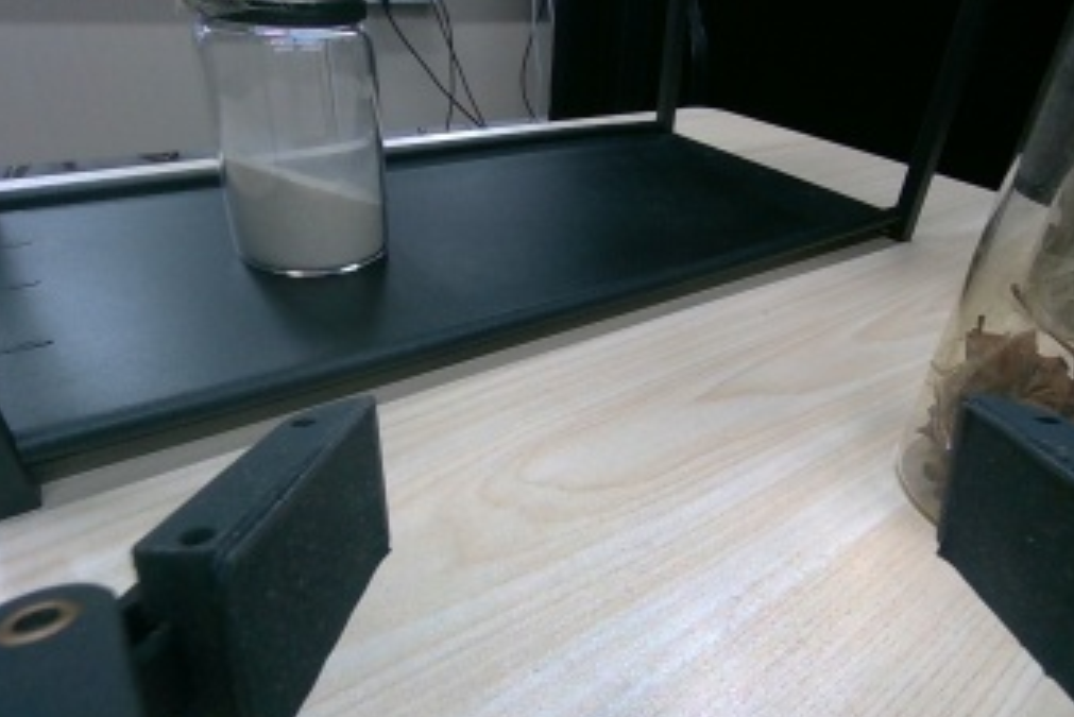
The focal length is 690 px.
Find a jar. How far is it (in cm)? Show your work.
Position in the image: (288, 52)
Edges: (220, 141), (376, 128)
Size in the image = √((376 - 220)² + (141 - 128)²) = 157 px
Actual size ≈ 5.2 cm
Distance from the camera = focal length · actual size / size in the image = 690 · 5.2 / 157 = 22.9 cm
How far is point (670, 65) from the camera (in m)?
0.47
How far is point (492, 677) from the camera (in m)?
0.14
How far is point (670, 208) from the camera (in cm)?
36.2
